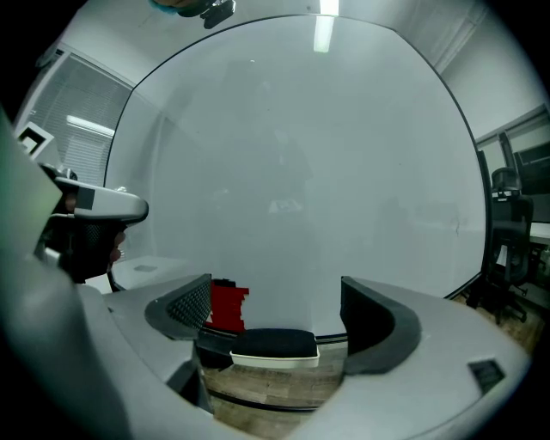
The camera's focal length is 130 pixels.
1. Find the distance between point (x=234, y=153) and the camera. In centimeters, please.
Estimated at 16.0 centimeters.
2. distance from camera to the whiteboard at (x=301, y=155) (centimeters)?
Somewhere near 14.7 centimeters.
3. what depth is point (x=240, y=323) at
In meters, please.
Close to 0.162 meters.
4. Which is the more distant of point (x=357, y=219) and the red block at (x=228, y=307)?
The red block at (x=228, y=307) is the farther one.
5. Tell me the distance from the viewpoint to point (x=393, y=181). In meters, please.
It's about 0.130 meters away.
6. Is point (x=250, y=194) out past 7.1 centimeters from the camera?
yes
